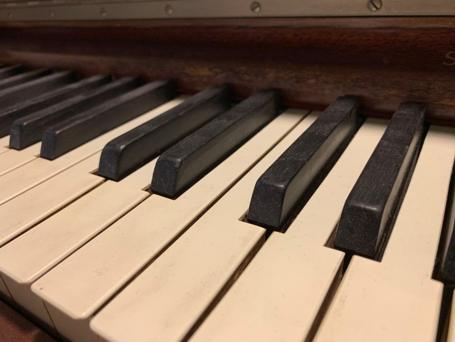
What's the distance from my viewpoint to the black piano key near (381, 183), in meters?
0.220 m
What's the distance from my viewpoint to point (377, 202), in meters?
0.210 m
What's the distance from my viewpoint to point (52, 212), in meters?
0.247 m
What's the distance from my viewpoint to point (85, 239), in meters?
0.226 m
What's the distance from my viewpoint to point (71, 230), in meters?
0.232 m
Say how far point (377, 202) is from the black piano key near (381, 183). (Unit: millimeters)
13 mm
